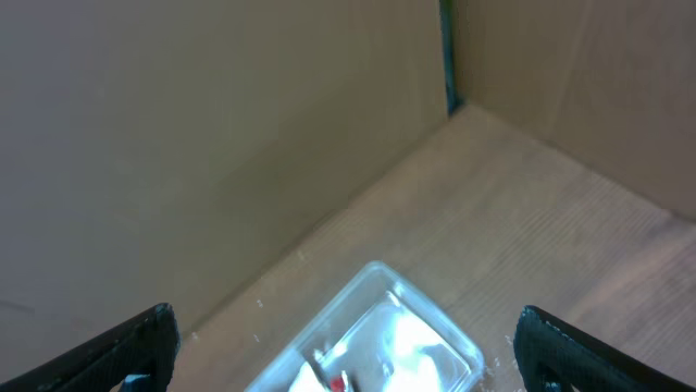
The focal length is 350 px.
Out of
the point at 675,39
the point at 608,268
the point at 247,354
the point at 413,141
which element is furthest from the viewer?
the point at 413,141

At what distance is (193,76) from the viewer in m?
0.360

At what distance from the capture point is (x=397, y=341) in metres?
0.513

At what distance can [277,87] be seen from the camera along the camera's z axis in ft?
1.408

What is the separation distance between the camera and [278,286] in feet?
2.012

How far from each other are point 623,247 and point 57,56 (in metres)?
0.683

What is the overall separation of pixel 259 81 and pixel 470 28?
1.193 feet

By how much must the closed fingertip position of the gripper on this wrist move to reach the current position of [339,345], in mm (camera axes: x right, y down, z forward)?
(-8, 194, 439)

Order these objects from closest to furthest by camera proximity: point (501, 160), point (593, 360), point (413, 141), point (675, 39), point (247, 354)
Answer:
point (593, 360), point (675, 39), point (247, 354), point (501, 160), point (413, 141)

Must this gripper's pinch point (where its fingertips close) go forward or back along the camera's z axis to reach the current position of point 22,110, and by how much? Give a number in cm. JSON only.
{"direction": "forward", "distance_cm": 19.7}

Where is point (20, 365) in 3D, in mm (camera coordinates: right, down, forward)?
(-411, 216, 443)

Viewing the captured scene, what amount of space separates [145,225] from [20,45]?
8.77 inches

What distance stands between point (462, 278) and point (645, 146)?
0.300 meters

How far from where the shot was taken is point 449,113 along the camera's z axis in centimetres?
69.7

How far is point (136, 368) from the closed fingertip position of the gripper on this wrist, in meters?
0.050

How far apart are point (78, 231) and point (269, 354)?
325mm

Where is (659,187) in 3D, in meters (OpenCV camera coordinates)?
(0.439, -0.009, 0.487)

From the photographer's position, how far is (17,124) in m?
0.296

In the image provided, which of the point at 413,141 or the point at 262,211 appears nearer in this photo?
the point at 262,211

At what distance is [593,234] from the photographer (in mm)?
508

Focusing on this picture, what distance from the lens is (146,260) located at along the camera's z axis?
0.465 metres

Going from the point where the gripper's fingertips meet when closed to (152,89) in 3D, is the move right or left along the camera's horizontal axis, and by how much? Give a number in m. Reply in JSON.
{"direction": "left", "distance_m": 0.189}

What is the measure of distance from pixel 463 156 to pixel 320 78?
31.7cm

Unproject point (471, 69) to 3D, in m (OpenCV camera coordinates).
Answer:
(0.226, -0.224, 0.627)

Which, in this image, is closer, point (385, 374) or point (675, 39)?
point (675, 39)

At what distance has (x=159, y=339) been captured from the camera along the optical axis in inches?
3.38

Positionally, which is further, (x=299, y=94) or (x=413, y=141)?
(x=413, y=141)
